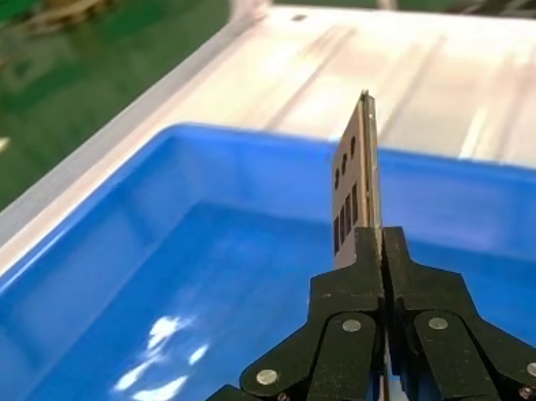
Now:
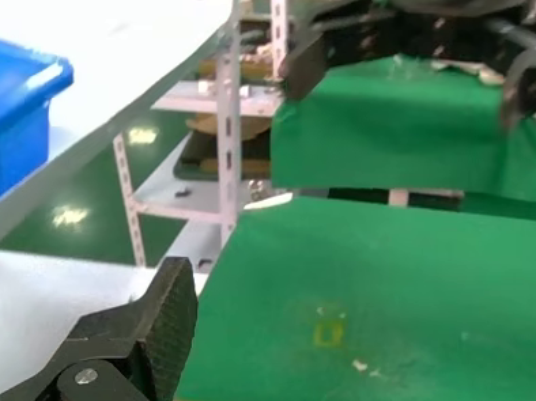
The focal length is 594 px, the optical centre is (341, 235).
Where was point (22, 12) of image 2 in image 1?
[436, 85]
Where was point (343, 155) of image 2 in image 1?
out of view
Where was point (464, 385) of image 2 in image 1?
out of view
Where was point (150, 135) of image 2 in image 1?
hidden
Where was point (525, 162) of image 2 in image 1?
out of view
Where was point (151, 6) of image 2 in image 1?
out of view
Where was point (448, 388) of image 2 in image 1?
out of view
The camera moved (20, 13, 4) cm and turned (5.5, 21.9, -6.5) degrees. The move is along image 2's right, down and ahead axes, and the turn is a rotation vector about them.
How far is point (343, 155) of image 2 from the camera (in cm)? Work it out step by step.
Same point in image 1: out of view, so can't triangulate
Estimated depth: about 143.1 cm
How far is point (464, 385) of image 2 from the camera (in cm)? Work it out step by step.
Same point in image 1: out of view, so can't triangulate
Estimated depth: about 61.4 cm
